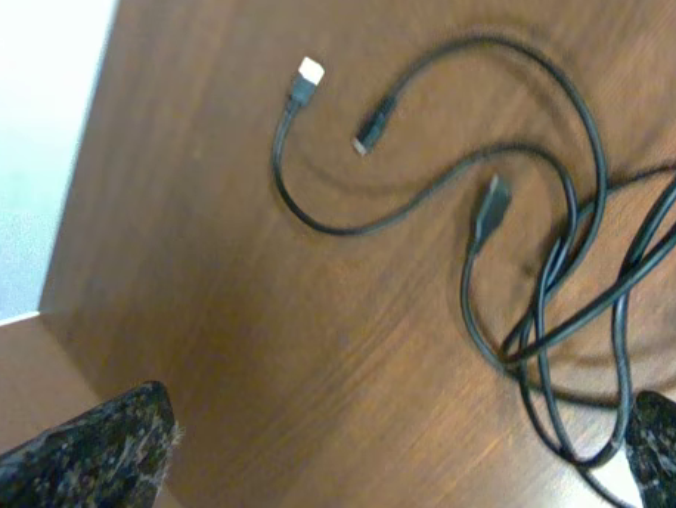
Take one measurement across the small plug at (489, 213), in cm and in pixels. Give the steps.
Physical span ≈ 4.7 cm
Endpoints: (473, 250), (504, 183)
Span in pixels = √((504 - 473)² + (250 - 183)²) = 74 px
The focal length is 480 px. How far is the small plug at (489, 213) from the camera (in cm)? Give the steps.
Distance from the camera = focal length × physical span / span in pixels = 480 × 4.7 / 74 = 30.5 cm
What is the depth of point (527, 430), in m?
0.328
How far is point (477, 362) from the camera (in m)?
0.338
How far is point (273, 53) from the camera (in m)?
0.378
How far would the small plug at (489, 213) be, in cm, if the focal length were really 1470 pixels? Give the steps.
Distance from the camera = focal length × physical span / span in pixels = 1470 × 4.7 / 74 = 93.4 cm
